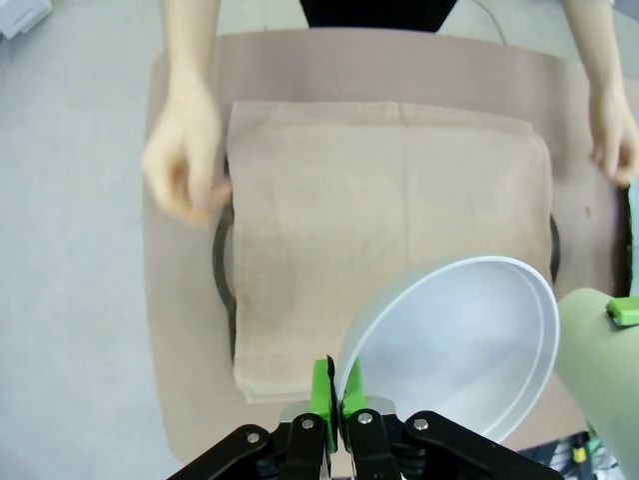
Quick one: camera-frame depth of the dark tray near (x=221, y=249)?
0.409 meters

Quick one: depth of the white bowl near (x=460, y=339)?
0.163 meters

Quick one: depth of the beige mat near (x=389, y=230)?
0.421 meters

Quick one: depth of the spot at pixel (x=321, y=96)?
0.414 meters

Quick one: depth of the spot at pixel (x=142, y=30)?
1.096 meters

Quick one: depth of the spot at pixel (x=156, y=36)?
1.103 meters

